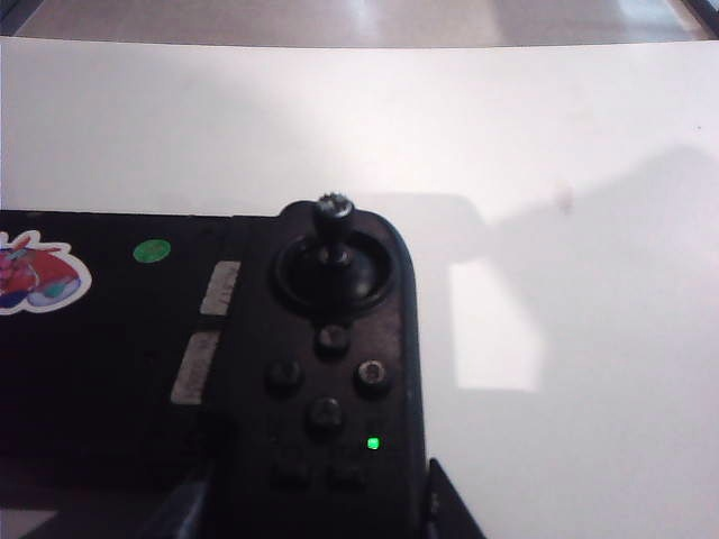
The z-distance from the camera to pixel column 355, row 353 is 11.0 centimetres.
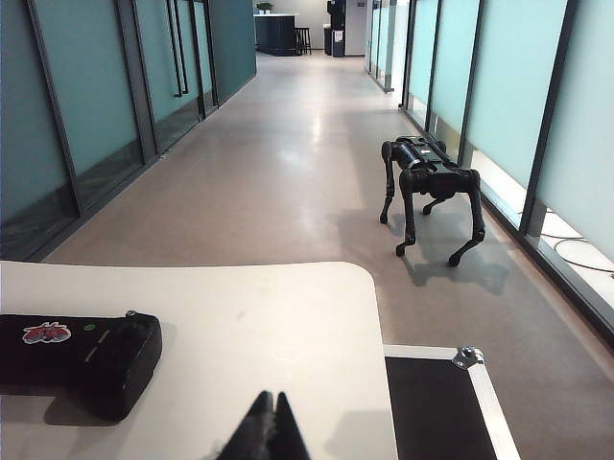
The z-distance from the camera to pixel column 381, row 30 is 604.2 centimetres.
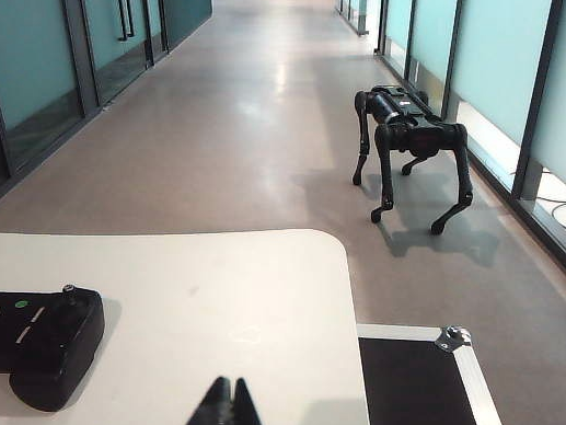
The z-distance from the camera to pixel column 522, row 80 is 208.5 centimetres.
